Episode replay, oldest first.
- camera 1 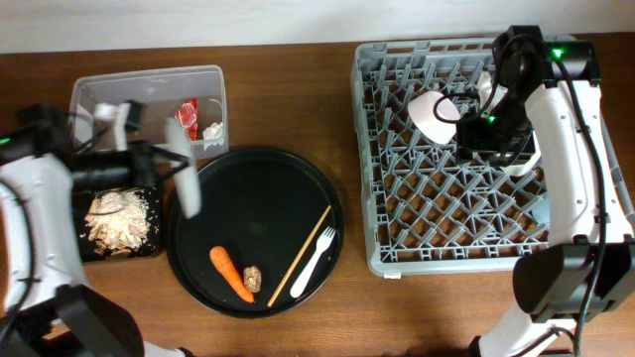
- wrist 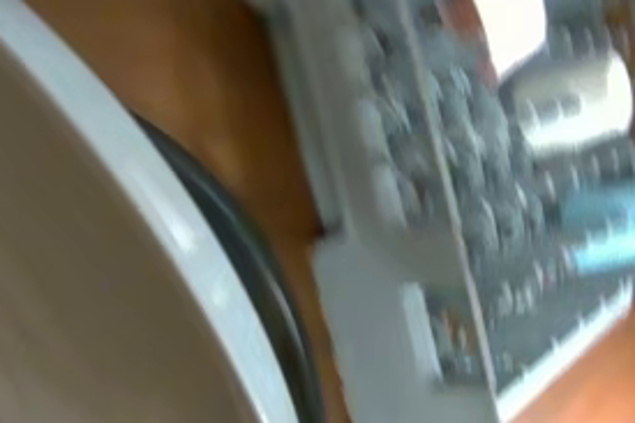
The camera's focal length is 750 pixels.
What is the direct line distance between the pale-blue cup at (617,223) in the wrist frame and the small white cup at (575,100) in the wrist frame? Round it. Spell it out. Thirteen centimetres.
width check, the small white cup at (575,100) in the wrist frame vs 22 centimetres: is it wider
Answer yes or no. No.
